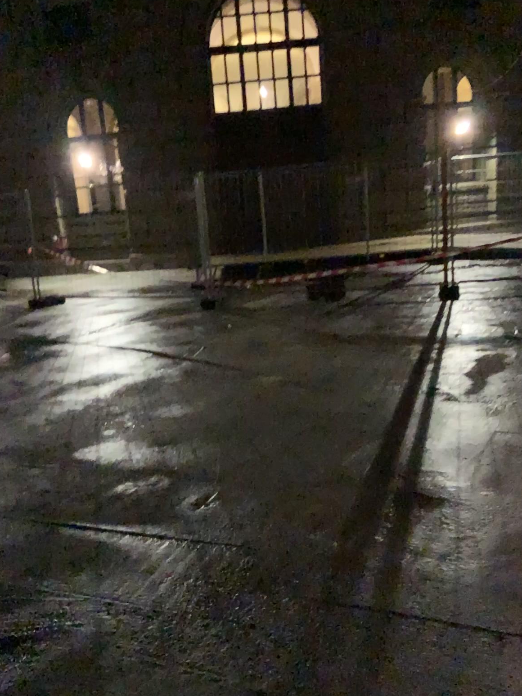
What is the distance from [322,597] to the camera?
253 centimetres

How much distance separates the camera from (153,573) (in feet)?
9.04

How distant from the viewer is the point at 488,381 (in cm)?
496

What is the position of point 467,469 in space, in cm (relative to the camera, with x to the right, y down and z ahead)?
(104, 62, 364)

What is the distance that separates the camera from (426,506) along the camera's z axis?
128 inches

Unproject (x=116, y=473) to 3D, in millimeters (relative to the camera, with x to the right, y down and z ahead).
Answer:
(-778, 674, 3859)

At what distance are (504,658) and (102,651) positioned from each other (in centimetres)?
124

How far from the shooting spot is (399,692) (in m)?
2.01

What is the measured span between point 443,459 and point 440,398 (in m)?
1.02

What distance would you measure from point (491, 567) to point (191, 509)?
53.3 inches

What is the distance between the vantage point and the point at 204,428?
15.0ft

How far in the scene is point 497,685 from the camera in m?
2.02

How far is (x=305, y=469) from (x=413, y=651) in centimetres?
164

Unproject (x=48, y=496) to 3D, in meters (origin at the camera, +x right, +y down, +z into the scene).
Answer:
(-1.07, 0.75, 3.60)

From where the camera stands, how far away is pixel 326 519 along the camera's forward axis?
319 centimetres

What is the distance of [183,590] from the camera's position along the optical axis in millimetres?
2619
